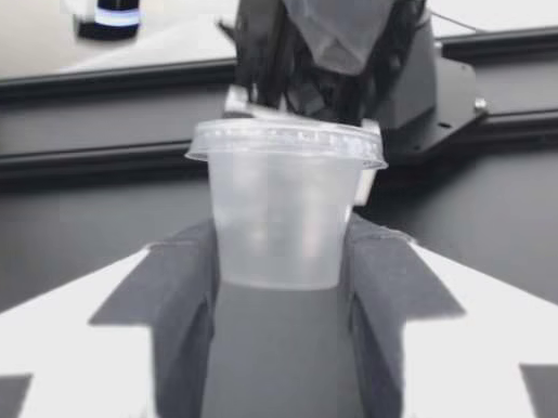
How much is the distance from the spot at (557, 255) to the spot at (280, 391) (centimeters)? Format: JSON
Answer: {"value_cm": 19.3}
How much is the distance from the spot at (207, 23) to the spot at (477, 46) (centimeters)? Format: JSON
Answer: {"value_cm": 35.5}
How much is the distance from the spot at (251, 315) to the spot at (471, 255) (centimeters)? Format: JSON
Answer: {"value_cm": 14.4}
